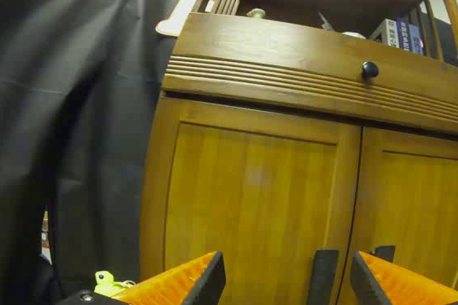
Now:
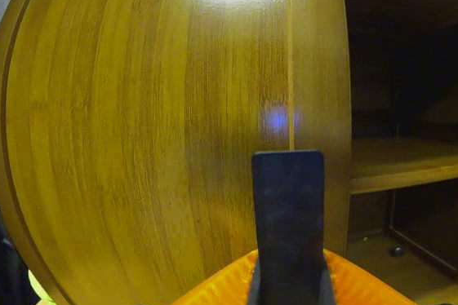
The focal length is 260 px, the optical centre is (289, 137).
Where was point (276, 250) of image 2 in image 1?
[318, 283]
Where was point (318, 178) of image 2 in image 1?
[337, 259]
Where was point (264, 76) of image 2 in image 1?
[320, 215]
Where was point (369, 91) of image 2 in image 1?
hidden
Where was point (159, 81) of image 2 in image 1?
[275, 213]
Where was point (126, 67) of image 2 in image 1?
[259, 204]
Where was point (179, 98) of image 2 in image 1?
[283, 221]
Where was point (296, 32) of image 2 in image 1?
[336, 198]
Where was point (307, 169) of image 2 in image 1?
[334, 256]
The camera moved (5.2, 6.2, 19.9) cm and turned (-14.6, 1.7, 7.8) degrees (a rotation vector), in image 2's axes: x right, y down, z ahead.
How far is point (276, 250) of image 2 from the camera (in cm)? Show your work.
Match in image 1: (318, 283)
Lens distortion: too large to triangulate
Depth by eye ≈ 10.4 cm
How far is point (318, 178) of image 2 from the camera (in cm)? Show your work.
Match in image 1: (337, 259)
Lens distortion: too large to triangulate
Depth by eye ≈ 10.4 cm
